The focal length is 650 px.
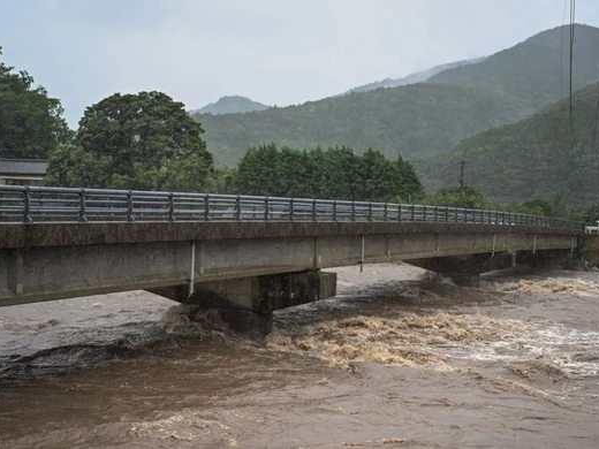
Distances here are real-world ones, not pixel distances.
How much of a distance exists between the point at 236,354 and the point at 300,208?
24.7ft

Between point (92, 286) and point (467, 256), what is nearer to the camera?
point (92, 286)

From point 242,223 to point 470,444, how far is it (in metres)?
9.77

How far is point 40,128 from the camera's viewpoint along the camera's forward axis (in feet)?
239

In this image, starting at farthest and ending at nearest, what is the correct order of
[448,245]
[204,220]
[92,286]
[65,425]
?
1. [448,245]
2. [204,220]
3. [92,286]
4. [65,425]

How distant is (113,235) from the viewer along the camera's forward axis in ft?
48.2

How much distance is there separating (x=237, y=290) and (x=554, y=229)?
1538 inches

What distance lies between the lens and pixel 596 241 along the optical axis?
63284mm

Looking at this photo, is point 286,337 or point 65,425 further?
point 286,337

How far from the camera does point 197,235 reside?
17163mm

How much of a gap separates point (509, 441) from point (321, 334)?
33.2 ft

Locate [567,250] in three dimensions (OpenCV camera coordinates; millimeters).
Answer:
(25209, 2443, 60078)

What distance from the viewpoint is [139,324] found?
21.7 metres

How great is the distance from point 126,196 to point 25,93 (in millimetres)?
64772

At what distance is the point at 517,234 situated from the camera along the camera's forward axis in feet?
147

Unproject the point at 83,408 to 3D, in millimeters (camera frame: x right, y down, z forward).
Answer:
(-4149, 3536, 12721)

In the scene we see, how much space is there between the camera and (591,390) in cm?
1485

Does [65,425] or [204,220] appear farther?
[204,220]

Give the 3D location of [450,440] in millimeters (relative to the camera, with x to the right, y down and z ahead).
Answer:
(2652, 3783, 11268)

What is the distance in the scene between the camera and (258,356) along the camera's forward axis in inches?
699

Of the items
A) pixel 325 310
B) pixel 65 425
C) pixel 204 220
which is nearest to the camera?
pixel 65 425

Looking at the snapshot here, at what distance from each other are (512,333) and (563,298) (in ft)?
46.3

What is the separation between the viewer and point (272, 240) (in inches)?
820
